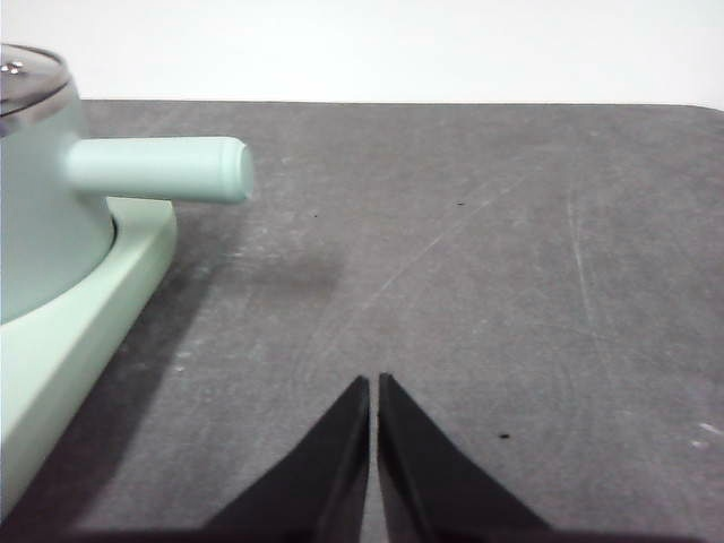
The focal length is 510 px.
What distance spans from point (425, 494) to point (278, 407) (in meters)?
0.198

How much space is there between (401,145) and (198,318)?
320 mm

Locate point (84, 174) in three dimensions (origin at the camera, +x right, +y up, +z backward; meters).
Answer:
(-0.131, 0.044, -0.234)

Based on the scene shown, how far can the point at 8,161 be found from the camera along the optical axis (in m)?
0.208

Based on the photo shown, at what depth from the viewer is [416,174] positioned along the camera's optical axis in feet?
1.614

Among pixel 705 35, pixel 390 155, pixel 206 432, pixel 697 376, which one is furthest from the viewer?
pixel 705 35

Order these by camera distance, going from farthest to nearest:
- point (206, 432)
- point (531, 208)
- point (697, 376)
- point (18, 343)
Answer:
point (531, 208), point (697, 376), point (206, 432), point (18, 343)

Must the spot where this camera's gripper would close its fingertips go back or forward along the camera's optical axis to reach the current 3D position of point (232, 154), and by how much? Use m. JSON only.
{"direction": "forward", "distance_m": 0.109}

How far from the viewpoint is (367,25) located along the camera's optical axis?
62.4 centimetres

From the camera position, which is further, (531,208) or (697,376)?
(531,208)

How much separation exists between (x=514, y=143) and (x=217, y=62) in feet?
1.264

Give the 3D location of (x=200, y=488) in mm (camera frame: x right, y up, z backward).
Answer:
(-74, -95, -224)

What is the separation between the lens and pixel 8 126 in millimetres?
206

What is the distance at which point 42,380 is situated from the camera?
0.669 ft

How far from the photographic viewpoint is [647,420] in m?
0.254

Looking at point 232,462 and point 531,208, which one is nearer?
point 232,462

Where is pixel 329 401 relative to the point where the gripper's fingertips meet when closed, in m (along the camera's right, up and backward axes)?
(-0.022, -0.038, -0.140)

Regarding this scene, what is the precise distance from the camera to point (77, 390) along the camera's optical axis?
0.225 meters

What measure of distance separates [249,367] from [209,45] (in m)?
0.510

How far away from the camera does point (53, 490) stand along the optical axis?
221 millimetres

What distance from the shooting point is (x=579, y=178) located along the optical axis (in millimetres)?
485

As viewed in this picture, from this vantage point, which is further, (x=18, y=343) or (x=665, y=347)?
(x=665, y=347)

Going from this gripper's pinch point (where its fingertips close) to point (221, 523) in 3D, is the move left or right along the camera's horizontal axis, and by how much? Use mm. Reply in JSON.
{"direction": "left", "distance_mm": 21}

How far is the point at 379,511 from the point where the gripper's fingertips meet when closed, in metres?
0.116

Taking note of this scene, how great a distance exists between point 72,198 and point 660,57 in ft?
2.192

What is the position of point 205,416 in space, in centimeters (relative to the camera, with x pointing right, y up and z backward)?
(-8.2, -7.3, -25.5)

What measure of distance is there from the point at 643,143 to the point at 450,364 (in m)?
0.417
